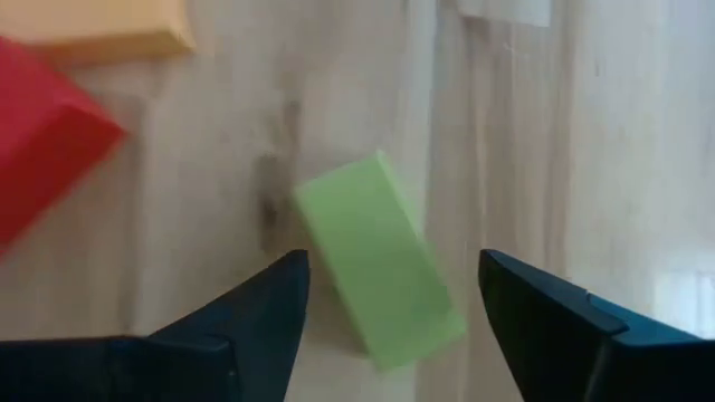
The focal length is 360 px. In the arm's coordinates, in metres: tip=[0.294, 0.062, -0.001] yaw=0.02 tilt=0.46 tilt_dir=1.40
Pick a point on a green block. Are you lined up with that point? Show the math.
Green block: at (378, 259)
Where the gripper would land: (399, 263)
Gap right in the picture ~ -0.006 m
Gap up in the picture ~ 0.002 m
Picture right, in the arm's axes = (cos(yaw), sin(yaw)) = (cos(0.02), sin(0.02)) = (1.000, 0.020)
Picture up, in the arm's axes = (-sin(yaw), cos(yaw)) = (-0.020, 1.000)
Move = gap right * picture right + gap up * picture up = -0.006 * (1.000, 0.020) + 0.002 * (-0.020, 1.000) = (-0.006, 0.002) m
Goal = tip + move = (0.294, 0.062) + (-0.006, 0.002) = (0.288, 0.064) m
Distance to move = sqrt((-0.006)**2 + 0.002**2) = 0.006 m
Lined up (within 0.02 m)? 0.006 < 0.02, so yes
